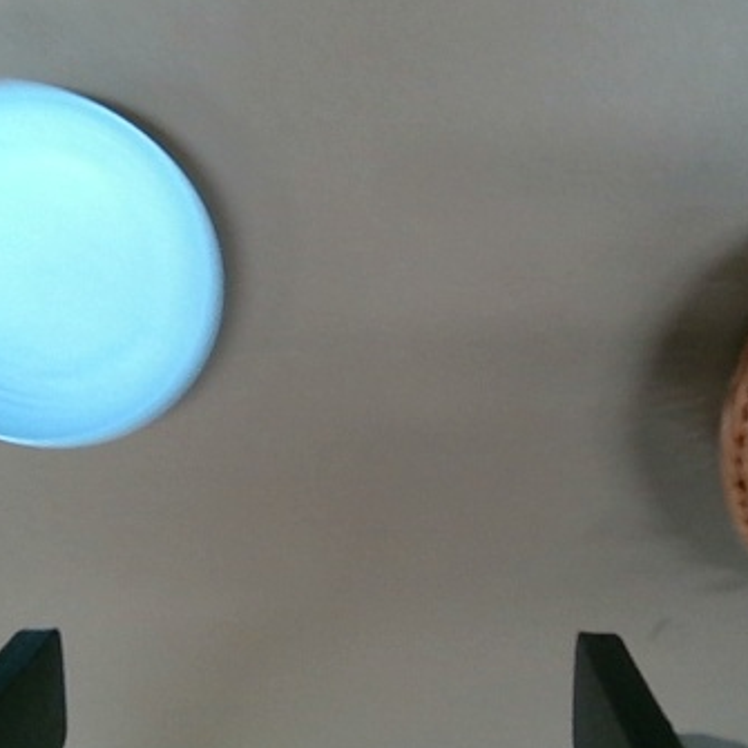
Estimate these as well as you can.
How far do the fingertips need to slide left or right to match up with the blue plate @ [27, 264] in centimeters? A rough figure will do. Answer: Left by 18cm
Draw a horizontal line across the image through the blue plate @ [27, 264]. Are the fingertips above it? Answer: No
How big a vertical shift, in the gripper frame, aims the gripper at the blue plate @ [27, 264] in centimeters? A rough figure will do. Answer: Up by 8cm
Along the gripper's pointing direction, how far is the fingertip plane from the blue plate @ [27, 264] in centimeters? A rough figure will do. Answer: ~32cm
